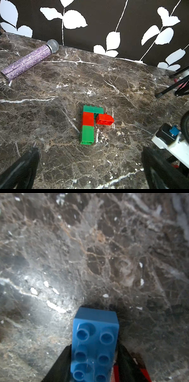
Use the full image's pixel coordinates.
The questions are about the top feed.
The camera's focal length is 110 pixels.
Question: Say how far the tool tip is from the light green brick located at (87, 134).
[A] 18.7 cm
[B] 29.4 cm
Answer: [A]

Question: how far from the red stem brick located at (88, 119) are the gripper tips right now
[A] 11.9 cm
[B] 4.0 cm
[C] 6.9 cm
[D] 20.5 cm
Answer: [D]

Question: Determine if the end effector, advanced 9 cm along its pointing direction, would still be short of the dark green brick located at (92, 109).
[A] Yes
[B] No
Answer: [A]

Question: Does the dark green brick located at (92, 109) appear on the left or right relative to the tool tip?
[A] right
[B] left
Answer: [A]

